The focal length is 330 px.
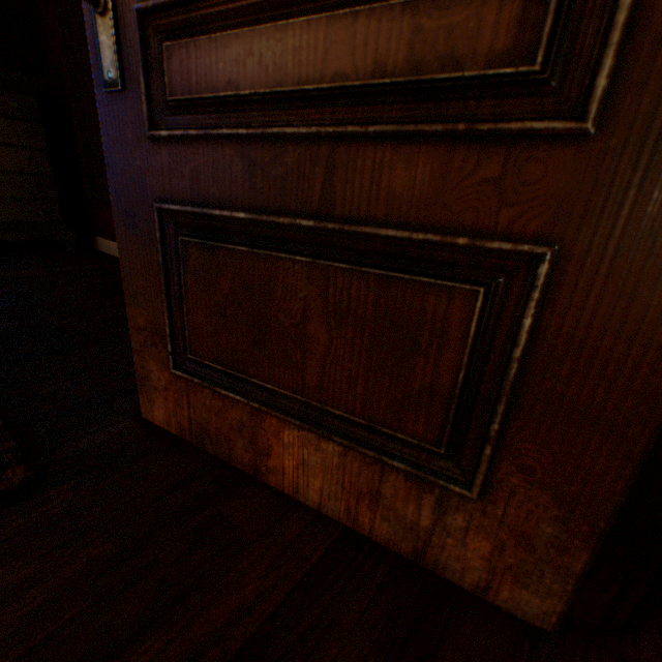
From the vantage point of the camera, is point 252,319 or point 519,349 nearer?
point 519,349

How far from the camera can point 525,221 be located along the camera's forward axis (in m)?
0.48

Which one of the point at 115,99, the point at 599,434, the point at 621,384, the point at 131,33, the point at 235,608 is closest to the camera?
the point at 621,384

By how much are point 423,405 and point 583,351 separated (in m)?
0.27

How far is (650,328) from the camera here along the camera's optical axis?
45 centimetres

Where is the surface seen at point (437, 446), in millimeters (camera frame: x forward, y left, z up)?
(645, -207, -225)

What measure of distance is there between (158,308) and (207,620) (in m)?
0.74

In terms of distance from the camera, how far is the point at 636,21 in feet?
1.25

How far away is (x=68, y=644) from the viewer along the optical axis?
58cm

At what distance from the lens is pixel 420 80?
1.60ft

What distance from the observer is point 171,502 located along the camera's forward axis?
0.86 meters

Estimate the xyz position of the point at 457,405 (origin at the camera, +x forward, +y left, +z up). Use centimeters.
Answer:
(61, -23, -14)

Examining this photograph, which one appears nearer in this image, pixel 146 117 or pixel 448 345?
pixel 448 345

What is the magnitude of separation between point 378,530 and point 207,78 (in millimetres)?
1049

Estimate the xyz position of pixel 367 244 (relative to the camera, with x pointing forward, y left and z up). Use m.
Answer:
(0.61, -0.07, 0.16)

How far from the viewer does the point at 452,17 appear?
45 cm

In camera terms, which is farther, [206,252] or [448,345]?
[206,252]

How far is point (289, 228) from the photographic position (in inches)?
26.5

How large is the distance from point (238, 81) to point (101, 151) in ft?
11.4

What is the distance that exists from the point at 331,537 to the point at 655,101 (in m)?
0.95

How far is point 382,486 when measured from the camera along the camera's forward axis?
748 mm

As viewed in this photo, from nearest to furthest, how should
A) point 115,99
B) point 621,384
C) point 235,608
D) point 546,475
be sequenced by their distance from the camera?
point 621,384 < point 546,475 < point 235,608 < point 115,99

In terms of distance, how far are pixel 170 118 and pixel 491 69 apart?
67 cm
